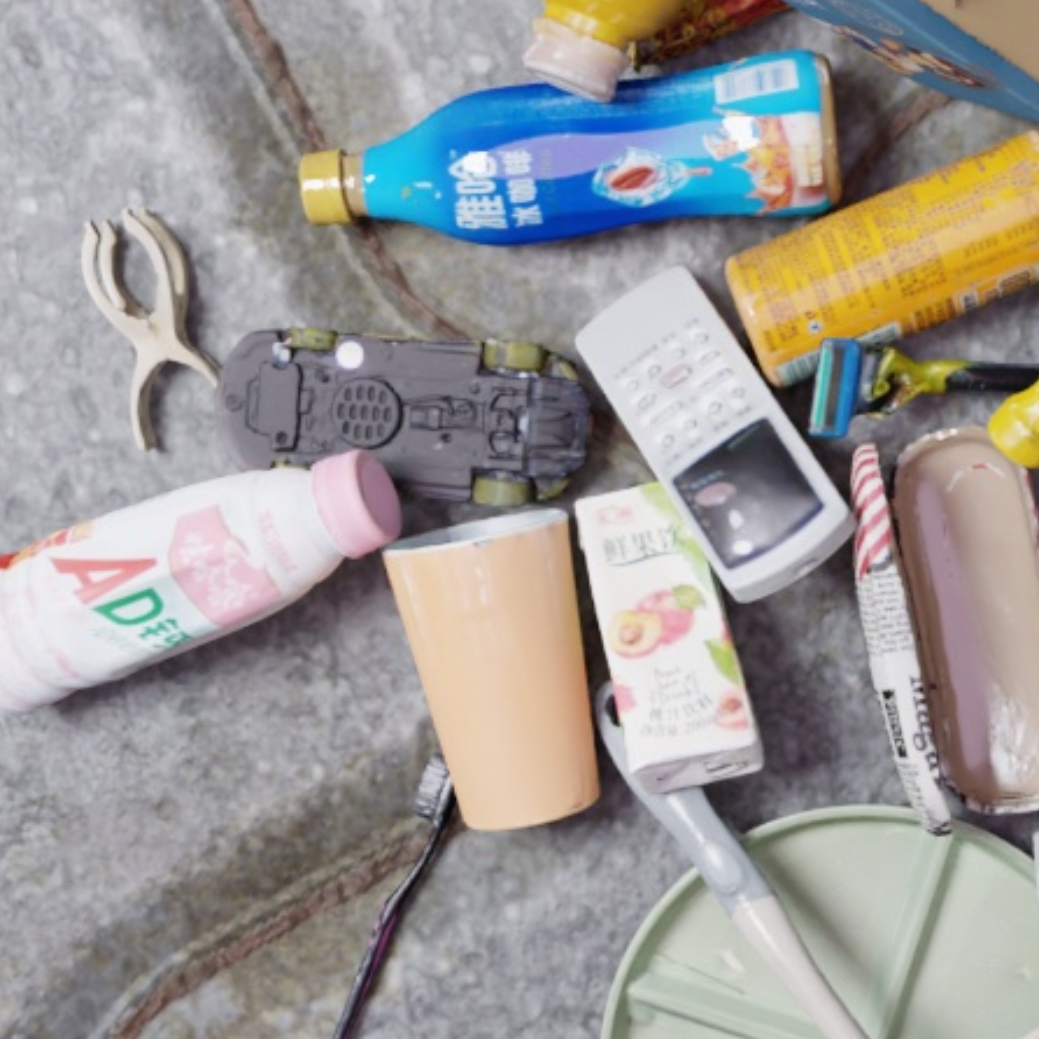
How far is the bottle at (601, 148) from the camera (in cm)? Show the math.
Opposite edges: (297, 182), (836, 131)
Actual size: about 22.0 cm
Size in pixels = sqrt((836 - 297)^2 + (182 - 131)^2) = 541 px
Focal length: about 2140 px
Distance from the camera = focal length * actual size / size in pixels = 2140 * 22.0 / 541 = 87.0 cm
